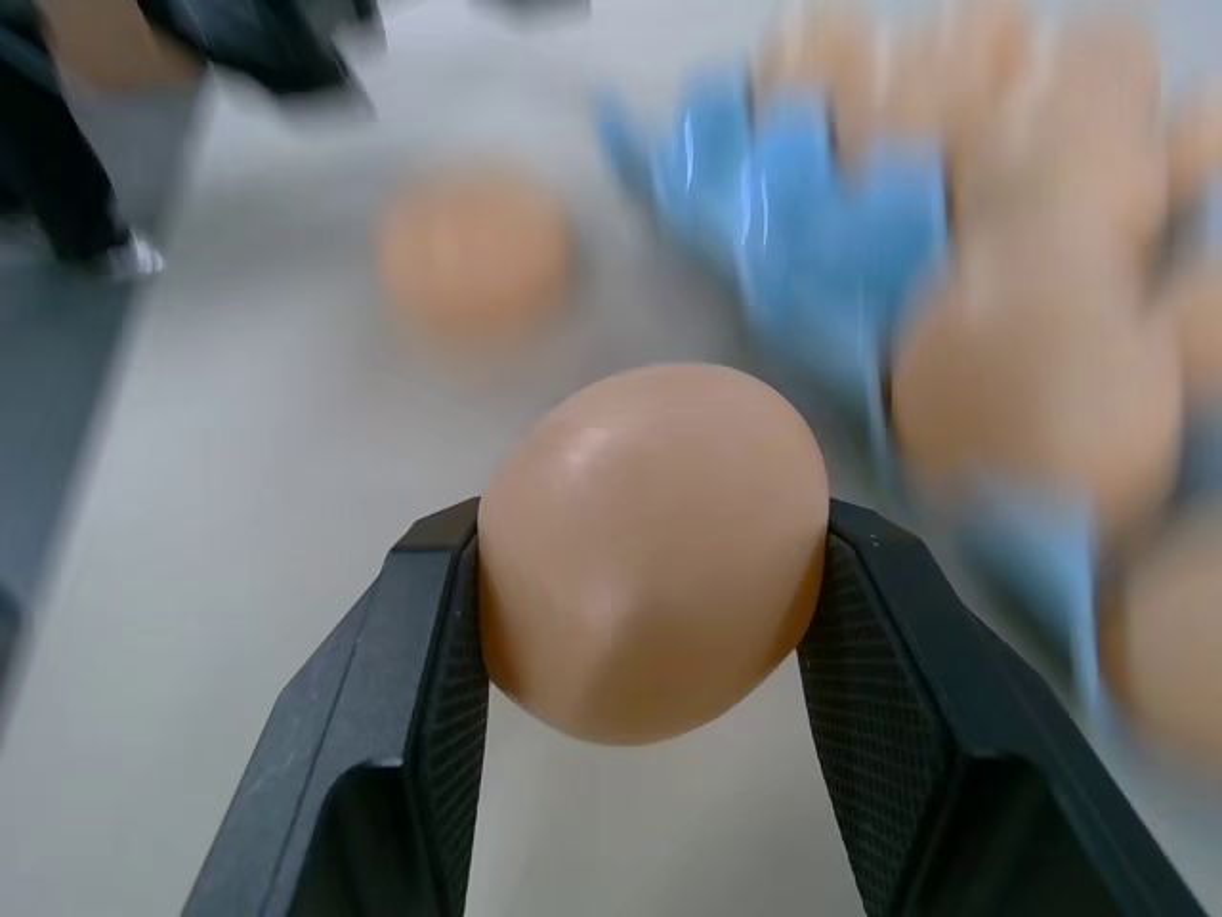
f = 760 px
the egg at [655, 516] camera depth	7 centimetres
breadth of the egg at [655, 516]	4 centimetres
